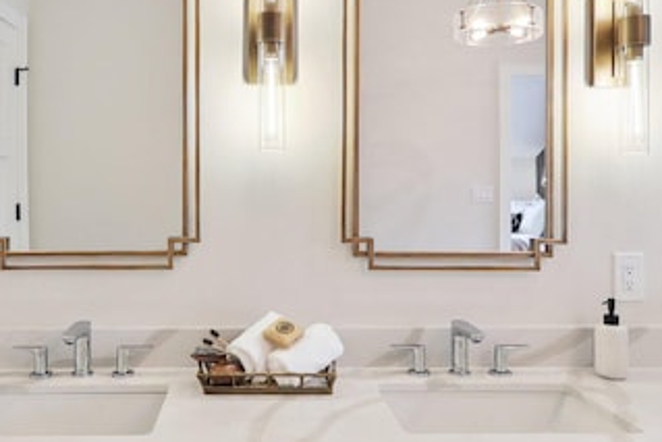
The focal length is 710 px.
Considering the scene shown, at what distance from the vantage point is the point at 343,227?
6.06 ft

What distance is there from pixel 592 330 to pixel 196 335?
103 centimetres

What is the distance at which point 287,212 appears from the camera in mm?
1843

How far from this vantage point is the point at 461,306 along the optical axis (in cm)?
191

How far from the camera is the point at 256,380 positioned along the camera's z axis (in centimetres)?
162

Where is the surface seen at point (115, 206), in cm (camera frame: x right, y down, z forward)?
(-56, -4, 178)

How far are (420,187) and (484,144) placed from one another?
7.9 inches

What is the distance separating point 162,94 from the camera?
5.82 ft

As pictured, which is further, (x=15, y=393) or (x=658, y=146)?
(x=658, y=146)

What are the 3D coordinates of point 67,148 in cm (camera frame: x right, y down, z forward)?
(-68, -19, 174)

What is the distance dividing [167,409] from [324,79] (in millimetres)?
903

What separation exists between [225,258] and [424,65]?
720 mm

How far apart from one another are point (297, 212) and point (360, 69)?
405 mm

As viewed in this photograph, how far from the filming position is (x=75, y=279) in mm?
1783

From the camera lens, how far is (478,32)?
1.85 metres

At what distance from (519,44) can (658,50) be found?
380 mm

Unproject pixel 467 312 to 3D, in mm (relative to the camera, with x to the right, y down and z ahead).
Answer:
(353, 236, 1913)

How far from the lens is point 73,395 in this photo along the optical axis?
1641mm

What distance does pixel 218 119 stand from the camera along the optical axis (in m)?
1.81
